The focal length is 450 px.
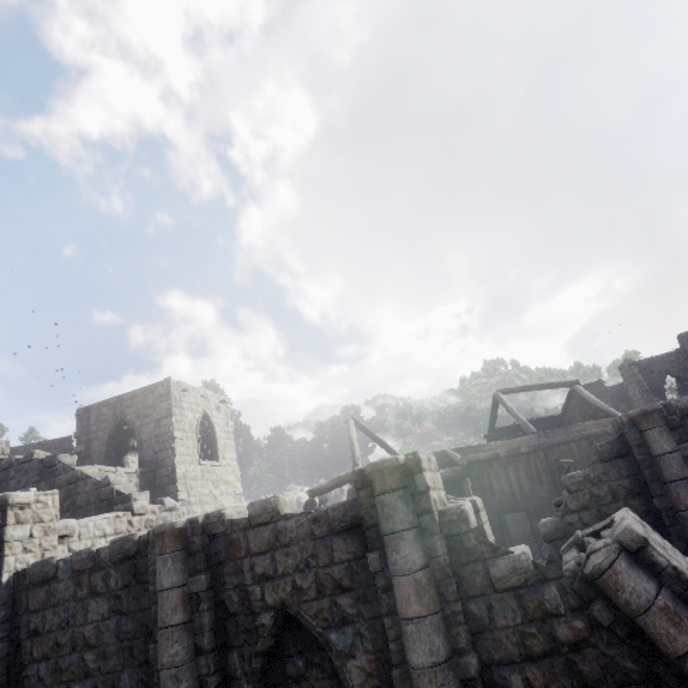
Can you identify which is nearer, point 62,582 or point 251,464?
point 62,582

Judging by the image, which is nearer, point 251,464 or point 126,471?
point 126,471

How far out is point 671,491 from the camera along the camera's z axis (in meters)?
10.1

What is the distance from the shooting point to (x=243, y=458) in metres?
66.2

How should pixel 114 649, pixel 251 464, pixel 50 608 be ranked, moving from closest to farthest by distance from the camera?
1. pixel 114 649
2. pixel 50 608
3. pixel 251 464

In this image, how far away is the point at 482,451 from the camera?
21934mm

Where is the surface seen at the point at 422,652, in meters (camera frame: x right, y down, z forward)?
(1.18, 4.57, 6.75)

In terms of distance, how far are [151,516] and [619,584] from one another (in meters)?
13.9

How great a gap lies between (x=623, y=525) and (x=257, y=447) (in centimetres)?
6218

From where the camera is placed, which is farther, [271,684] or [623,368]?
[623,368]

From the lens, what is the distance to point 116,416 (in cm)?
2529

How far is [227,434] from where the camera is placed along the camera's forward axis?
94.3 ft

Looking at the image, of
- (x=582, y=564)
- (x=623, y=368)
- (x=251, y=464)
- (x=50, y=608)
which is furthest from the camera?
(x=251, y=464)

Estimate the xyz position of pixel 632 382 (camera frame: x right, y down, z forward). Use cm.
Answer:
(2077, 286, 3121)

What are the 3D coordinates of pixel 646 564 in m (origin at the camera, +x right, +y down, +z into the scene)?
(4.30, 3.14, 6.22)

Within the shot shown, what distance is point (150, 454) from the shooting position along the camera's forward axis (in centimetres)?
2392

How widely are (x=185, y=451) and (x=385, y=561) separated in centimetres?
1903

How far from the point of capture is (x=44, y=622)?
10.3 metres

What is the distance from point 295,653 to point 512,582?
4146 mm

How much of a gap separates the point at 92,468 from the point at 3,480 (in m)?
4.11

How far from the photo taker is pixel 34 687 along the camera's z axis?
995 cm

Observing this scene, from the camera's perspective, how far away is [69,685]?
31.6 ft

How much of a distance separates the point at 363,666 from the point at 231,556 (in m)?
3.10
